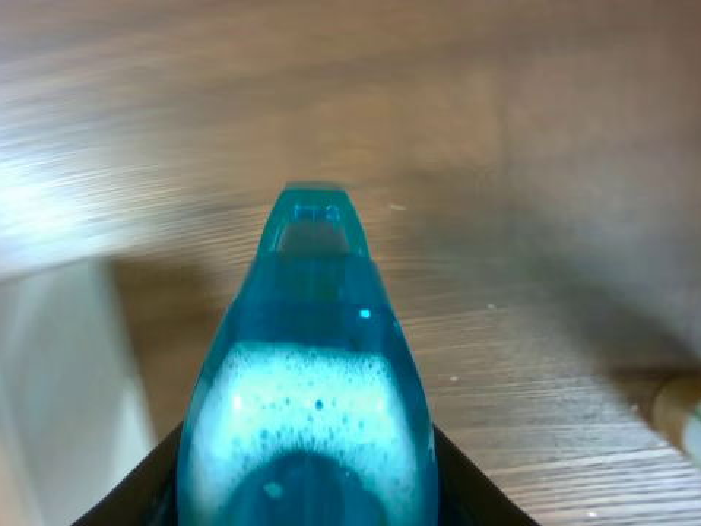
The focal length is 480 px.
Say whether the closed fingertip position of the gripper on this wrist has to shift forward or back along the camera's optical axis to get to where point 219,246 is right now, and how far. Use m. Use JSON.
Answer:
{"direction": "forward", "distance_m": 0.161}

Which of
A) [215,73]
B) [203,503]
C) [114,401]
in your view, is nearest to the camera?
[203,503]

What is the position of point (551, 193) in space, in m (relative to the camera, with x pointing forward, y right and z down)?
(0.251, 0.103, -0.036)

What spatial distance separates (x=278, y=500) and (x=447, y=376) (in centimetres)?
21.7

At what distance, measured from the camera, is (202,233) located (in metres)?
0.25

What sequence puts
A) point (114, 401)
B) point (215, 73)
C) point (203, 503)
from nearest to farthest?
point (203, 503) < point (215, 73) < point (114, 401)

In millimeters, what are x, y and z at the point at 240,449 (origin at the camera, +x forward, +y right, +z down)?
(62, -15, 25)

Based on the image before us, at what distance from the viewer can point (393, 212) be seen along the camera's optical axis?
0.828 ft

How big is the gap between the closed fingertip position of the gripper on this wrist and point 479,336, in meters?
0.18

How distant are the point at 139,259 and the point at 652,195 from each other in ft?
0.90

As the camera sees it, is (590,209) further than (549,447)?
No

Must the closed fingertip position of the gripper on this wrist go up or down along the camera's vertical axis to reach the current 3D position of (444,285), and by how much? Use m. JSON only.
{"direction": "up", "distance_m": 0.022}

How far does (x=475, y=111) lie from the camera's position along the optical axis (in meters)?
0.24

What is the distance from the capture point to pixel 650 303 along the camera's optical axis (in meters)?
0.26

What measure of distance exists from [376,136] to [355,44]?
0.05 meters

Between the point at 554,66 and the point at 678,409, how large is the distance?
0.598 ft

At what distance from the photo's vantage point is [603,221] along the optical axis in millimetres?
253

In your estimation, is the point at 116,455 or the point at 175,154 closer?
the point at 175,154

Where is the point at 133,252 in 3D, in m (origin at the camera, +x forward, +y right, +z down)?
(0.256, -0.121, -0.006)

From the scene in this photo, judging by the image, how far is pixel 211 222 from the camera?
25.4 centimetres

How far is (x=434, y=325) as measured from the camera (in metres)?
0.26

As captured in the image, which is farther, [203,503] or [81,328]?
[81,328]

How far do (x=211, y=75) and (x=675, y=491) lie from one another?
34.1 centimetres

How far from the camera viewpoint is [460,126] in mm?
246

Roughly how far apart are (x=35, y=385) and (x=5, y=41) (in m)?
0.19

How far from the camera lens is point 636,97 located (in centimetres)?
24.4

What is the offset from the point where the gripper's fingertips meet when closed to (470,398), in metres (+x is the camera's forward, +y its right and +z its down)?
(0.173, 0.073, 0.040)
